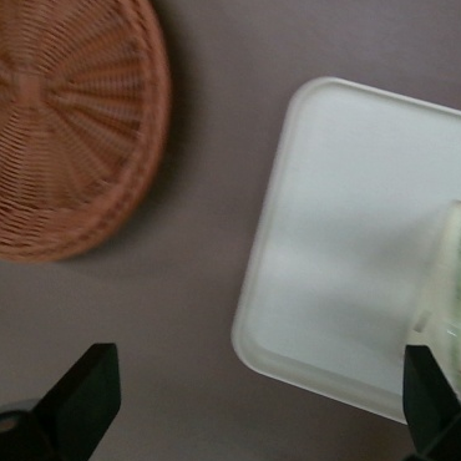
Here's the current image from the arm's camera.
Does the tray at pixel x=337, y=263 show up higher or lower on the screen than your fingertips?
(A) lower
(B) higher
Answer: (B) higher
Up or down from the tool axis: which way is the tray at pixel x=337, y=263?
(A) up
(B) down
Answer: (B) down
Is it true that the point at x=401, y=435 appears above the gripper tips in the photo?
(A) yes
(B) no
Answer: (B) no
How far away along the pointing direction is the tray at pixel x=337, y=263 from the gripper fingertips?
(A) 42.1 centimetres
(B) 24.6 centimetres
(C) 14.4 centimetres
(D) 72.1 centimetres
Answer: (B) 24.6 centimetres
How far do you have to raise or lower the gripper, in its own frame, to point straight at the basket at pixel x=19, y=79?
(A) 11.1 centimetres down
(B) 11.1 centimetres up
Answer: (B) 11.1 centimetres up
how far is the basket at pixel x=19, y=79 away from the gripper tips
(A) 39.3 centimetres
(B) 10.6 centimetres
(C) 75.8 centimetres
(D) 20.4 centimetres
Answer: (A) 39.3 centimetres
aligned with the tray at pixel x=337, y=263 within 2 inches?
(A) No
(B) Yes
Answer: (A) No
